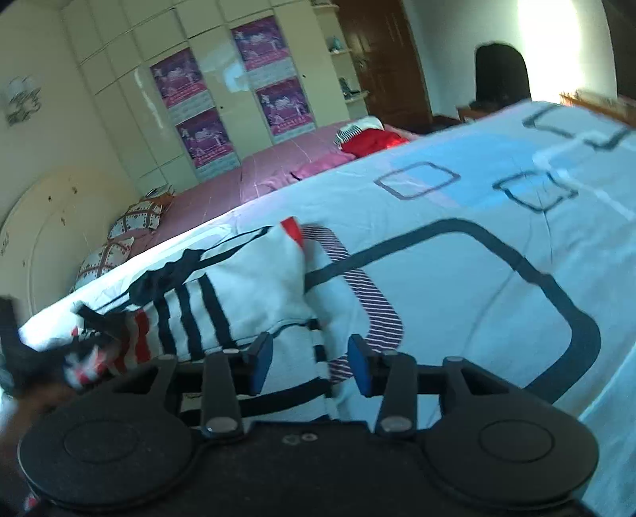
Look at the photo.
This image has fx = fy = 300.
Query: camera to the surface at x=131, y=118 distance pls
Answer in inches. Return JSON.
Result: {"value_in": 81.6}
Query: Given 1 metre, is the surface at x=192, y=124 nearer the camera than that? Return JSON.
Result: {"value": false}
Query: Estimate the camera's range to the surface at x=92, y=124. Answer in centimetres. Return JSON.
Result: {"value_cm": 182.0}
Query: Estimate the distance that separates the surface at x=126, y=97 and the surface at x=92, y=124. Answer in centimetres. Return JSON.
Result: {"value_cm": 39.7}
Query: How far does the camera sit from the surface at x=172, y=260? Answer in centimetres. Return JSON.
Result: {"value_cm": 50.7}
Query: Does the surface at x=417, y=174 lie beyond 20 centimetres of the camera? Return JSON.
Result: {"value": true}
